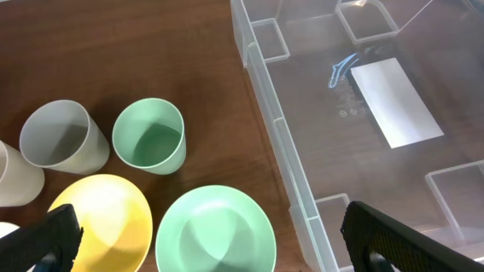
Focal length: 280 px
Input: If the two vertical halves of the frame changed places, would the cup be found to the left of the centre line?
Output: No
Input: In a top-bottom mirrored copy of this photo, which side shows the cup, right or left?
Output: Left
